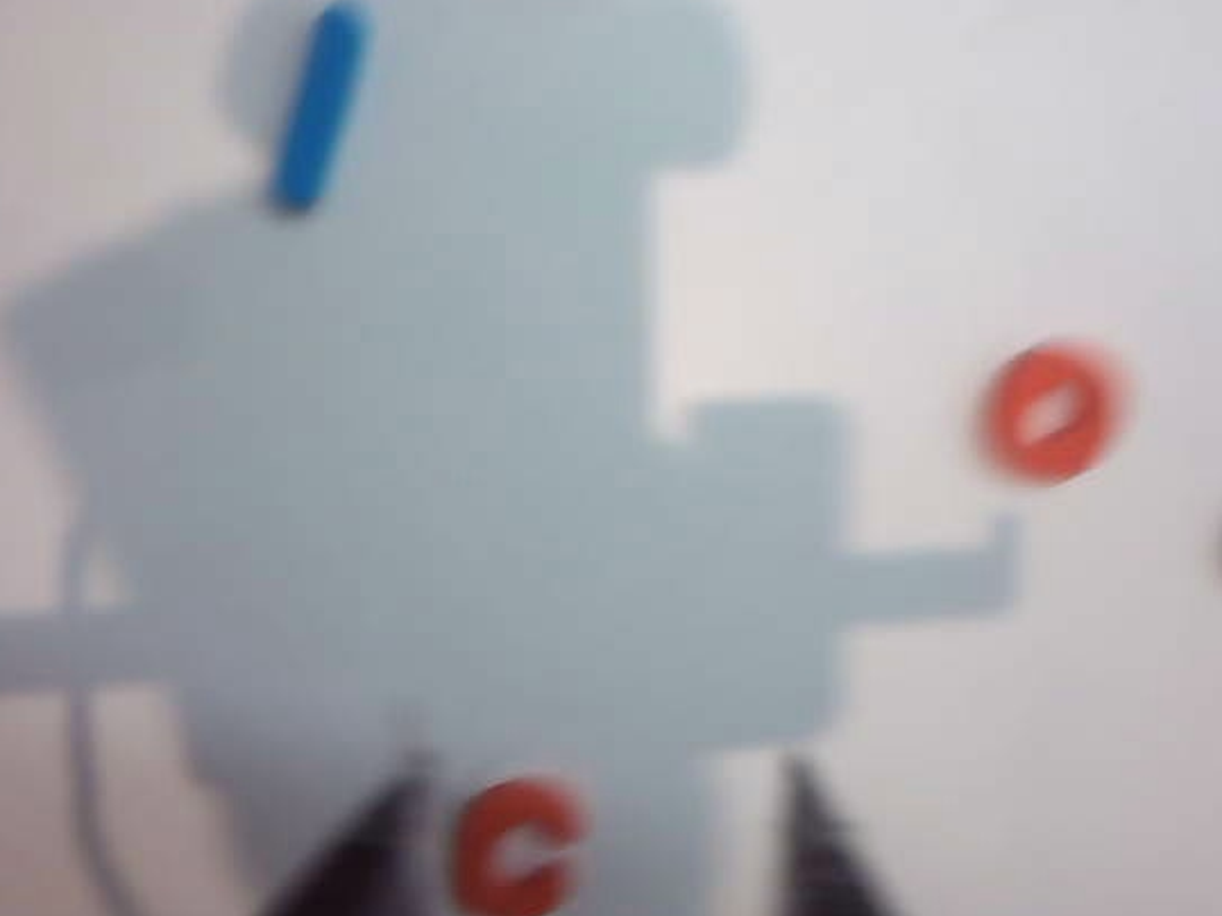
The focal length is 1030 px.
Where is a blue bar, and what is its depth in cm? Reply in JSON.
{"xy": [341, 28], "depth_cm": 16.1}
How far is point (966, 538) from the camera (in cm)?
19.5
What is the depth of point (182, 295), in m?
0.17
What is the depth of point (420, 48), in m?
0.17
